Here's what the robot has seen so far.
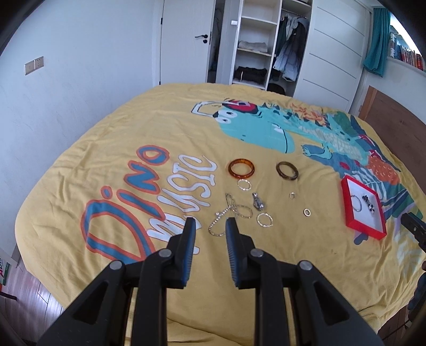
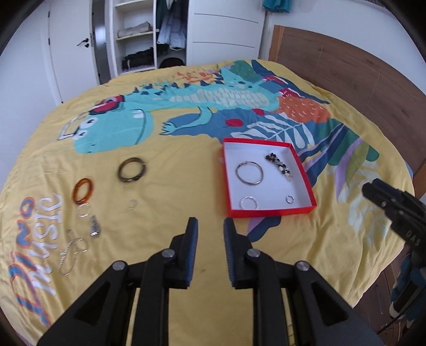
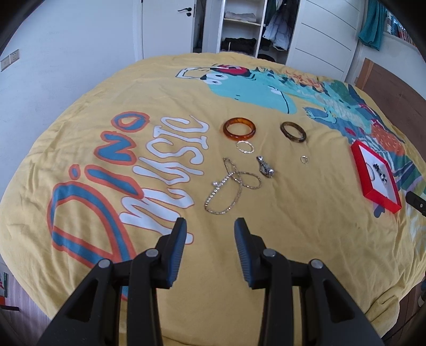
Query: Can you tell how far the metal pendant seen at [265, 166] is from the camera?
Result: The metal pendant seen at [265, 166] sits about 30 cm away.
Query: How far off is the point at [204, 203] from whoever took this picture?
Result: Roughly 24 cm.
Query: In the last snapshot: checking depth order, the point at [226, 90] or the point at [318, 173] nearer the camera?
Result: The point at [318, 173], by the look of it.
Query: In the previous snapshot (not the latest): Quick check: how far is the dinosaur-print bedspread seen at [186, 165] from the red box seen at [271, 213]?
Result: The distance is about 23 cm.
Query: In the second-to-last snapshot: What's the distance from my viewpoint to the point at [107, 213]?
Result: About 31 cm from the camera.
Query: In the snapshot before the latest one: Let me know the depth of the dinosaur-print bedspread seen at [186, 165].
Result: Maybe 40 cm.
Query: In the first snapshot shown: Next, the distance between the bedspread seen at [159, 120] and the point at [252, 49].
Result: Around 134 cm, point to point.
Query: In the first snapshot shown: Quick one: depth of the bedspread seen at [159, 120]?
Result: It's about 62 cm away.
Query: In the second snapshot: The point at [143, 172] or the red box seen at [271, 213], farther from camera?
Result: I think the point at [143, 172].
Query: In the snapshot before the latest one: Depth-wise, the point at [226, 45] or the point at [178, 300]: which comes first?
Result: Closer: the point at [178, 300]
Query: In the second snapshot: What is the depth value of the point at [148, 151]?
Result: Roughly 42 cm from the viewpoint.
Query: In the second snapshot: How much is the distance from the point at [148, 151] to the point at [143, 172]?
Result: I'd say 8 cm.
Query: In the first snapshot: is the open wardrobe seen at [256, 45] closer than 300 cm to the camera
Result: Yes
